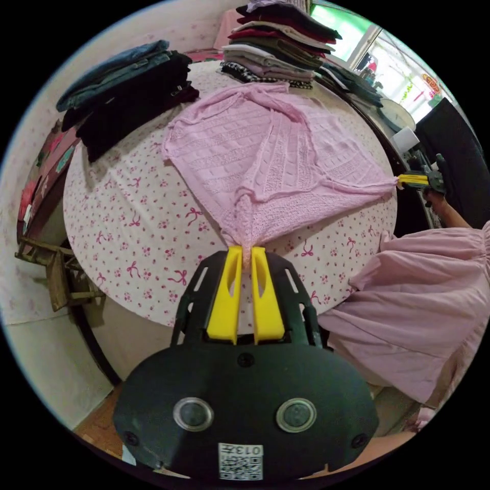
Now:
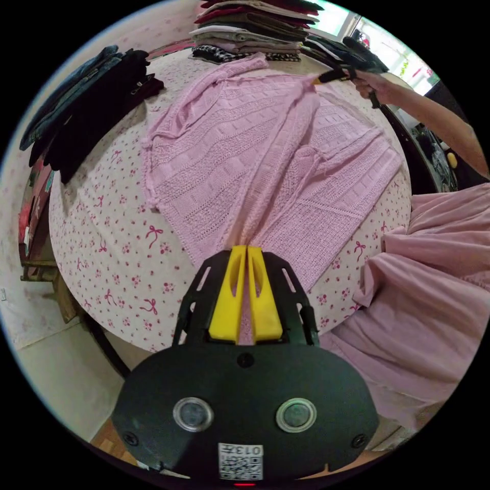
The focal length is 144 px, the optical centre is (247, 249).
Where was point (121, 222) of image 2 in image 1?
[160, 202]
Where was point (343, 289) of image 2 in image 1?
[339, 273]
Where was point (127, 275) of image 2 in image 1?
[160, 248]
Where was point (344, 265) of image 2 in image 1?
[339, 254]
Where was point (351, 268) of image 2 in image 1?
[345, 257]
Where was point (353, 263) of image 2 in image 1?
[346, 253]
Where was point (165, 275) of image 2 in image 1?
[200, 249]
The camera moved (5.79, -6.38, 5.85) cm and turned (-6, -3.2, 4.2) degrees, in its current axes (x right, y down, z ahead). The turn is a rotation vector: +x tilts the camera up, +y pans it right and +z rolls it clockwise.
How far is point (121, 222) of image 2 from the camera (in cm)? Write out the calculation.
In image 1: (160, 202)
Lens distortion: too large to triangulate
Depth by eye ≈ 20.4 cm
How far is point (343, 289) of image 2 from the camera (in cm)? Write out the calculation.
In image 1: (339, 273)
Lens distortion: too large to triangulate
Depth by eye ≈ 22.2 cm
